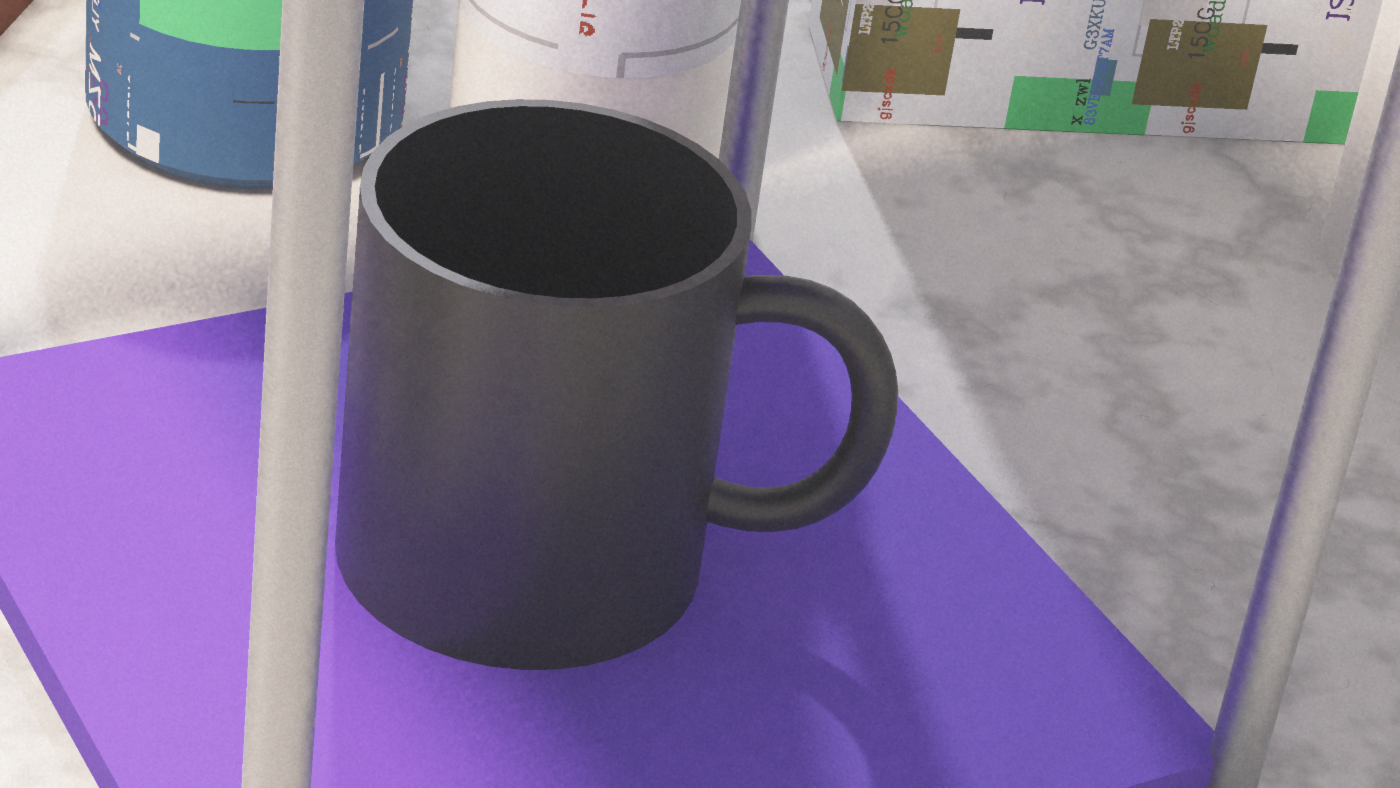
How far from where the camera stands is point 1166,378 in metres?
0.843

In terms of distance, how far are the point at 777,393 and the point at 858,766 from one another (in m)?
0.136

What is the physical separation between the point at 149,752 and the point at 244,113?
0.757ft

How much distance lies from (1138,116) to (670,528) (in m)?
0.297

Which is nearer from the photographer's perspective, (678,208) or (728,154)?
(678,208)

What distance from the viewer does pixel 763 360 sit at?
2.659ft

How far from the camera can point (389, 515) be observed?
693 millimetres

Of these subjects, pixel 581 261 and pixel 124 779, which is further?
pixel 581 261

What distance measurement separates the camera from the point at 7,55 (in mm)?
908

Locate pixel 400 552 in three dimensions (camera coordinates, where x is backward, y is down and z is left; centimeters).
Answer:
(-69.5, 3.3, 6.3)

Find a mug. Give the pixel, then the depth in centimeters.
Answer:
[556,410], 66.4 centimeters

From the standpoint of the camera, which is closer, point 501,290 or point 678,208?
point 501,290

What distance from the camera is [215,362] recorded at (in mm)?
782

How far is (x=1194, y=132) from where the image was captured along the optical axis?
947 millimetres

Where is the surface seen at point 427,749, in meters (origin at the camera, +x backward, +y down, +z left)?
(-0.678, 0.073, 0.056)

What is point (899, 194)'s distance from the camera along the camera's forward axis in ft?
2.963

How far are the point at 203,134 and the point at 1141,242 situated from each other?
254mm

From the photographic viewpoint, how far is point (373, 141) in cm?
87.4
